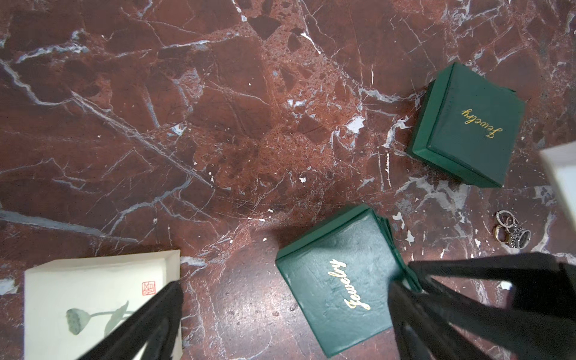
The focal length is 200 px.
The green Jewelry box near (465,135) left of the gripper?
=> No.
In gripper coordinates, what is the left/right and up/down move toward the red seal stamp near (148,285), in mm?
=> Go 96 millimetres left and 38 millimetres down.
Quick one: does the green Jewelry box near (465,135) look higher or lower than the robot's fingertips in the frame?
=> The green Jewelry box near (465,135) is higher in the frame.
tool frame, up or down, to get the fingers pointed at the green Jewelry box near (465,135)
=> It's up in the gripper's frame.
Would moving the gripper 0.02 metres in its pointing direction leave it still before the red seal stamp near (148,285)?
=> Yes.
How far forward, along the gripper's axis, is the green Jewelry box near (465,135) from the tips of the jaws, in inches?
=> 4.7 inches from the fingertips.
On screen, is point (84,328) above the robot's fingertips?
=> No.
